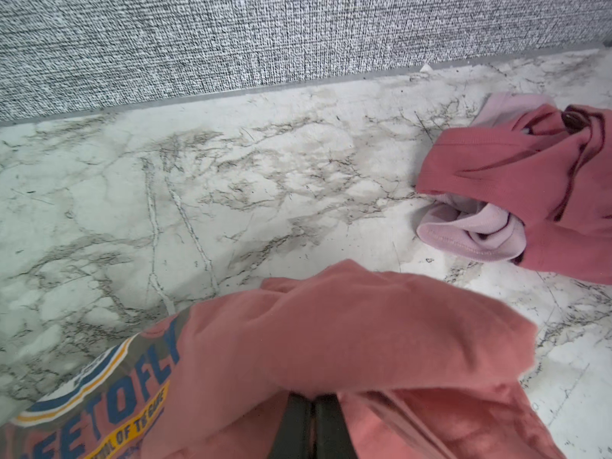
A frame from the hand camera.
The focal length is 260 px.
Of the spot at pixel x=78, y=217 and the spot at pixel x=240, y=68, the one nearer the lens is the spot at pixel x=78, y=217.
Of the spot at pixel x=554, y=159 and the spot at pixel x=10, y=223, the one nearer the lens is the spot at pixel x=554, y=159.
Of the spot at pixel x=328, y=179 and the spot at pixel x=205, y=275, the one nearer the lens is the spot at pixel x=205, y=275.
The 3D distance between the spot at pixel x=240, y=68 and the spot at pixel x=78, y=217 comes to 28.6 cm.
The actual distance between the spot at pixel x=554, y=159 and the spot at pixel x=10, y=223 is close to 57.9 cm.
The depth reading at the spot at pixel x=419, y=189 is 30.5 cm.
